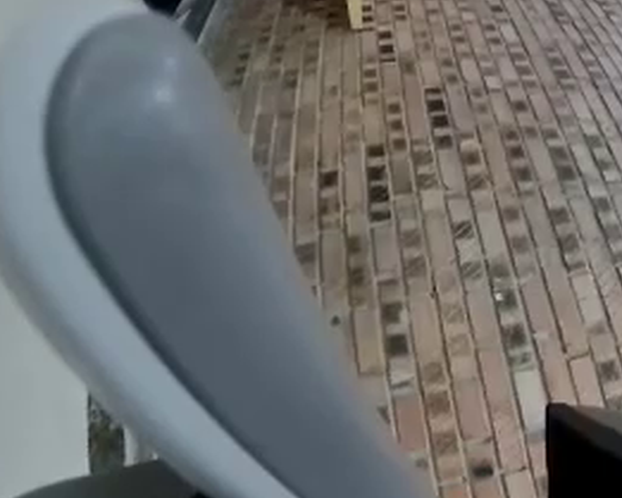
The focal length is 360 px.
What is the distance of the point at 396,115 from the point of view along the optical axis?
0.91 metres

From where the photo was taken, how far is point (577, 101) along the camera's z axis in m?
0.77

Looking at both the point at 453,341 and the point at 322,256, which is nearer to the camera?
the point at 453,341

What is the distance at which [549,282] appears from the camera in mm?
622

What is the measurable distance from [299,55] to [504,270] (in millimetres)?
920

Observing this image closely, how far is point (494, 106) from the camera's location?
836 mm

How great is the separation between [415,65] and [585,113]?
0.52m

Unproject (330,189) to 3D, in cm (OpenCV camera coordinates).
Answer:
(4.2, -14.1, 87.0)

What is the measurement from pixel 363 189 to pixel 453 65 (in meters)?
0.50

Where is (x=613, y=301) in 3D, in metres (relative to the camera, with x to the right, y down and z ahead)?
(0.606, 0.119, 0.555)

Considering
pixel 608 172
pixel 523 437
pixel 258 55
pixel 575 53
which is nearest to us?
pixel 523 437

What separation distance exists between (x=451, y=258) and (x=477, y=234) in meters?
0.08

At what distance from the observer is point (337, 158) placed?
2.960 feet

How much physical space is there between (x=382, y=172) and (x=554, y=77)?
2.018ft

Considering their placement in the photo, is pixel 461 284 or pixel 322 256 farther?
pixel 322 256

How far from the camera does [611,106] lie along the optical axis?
0.73 m

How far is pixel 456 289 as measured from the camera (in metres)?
0.69

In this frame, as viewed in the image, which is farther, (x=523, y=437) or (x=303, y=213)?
(x=303, y=213)

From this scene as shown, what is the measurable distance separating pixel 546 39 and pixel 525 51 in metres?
0.12

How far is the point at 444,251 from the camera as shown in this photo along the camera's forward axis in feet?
2.37

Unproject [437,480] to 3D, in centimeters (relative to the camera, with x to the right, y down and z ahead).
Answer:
(19.5, 42.6, 56.5)

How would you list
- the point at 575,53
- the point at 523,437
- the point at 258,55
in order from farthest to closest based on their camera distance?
1. the point at 258,55
2. the point at 575,53
3. the point at 523,437

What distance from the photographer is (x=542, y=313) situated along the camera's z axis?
60.5 centimetres
